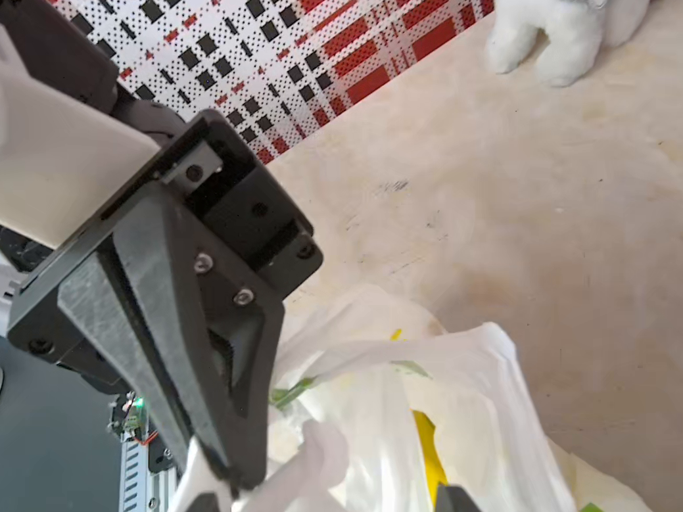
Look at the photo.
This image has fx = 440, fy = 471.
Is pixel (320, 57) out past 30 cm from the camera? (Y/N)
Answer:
Y.
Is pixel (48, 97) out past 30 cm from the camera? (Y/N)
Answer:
N.
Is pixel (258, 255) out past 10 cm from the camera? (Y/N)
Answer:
Y.
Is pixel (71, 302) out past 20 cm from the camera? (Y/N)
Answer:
N.
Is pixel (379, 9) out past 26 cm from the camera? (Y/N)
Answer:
Y.
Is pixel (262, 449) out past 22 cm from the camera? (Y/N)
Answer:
N.
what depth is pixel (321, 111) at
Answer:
About 72.2 cm.
